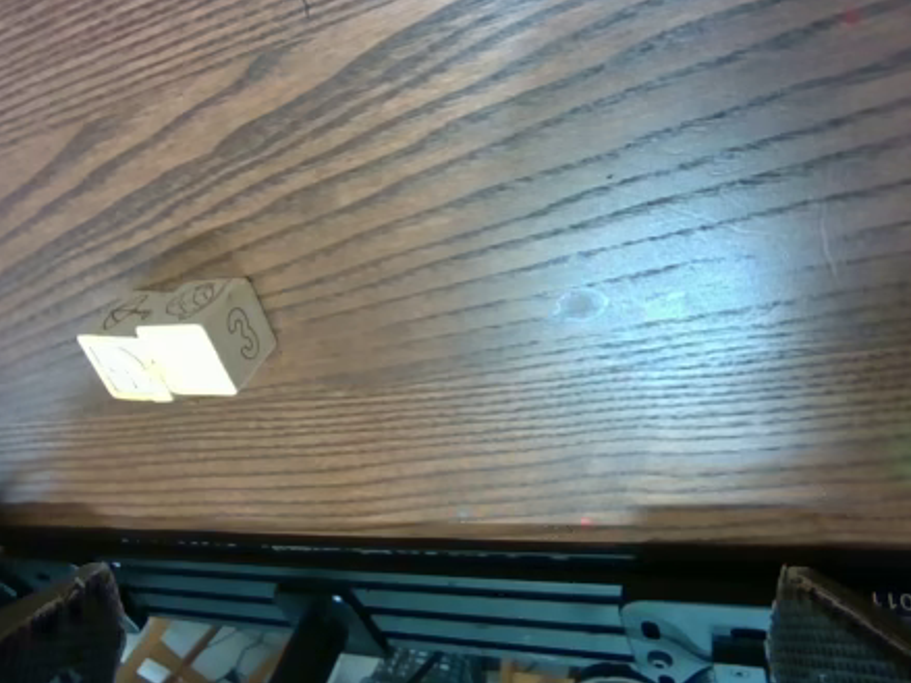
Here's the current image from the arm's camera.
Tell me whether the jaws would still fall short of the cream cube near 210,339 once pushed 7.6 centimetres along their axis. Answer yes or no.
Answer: yes
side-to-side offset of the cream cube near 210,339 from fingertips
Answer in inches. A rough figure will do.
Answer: left: 3
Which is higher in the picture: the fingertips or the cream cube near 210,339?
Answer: the cream cube near 210,339
